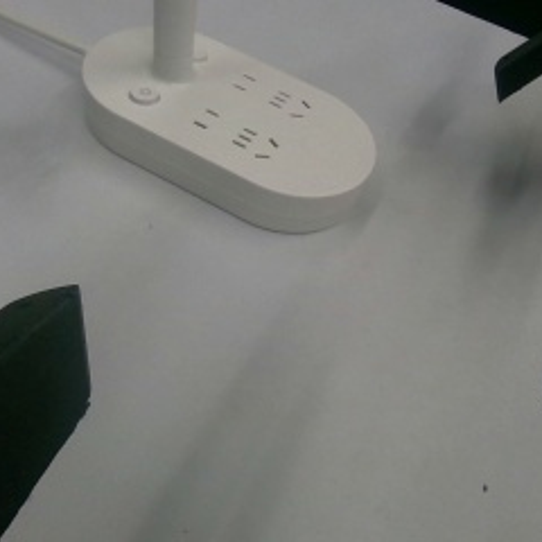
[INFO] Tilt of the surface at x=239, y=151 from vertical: 89°
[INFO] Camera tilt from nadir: 36°
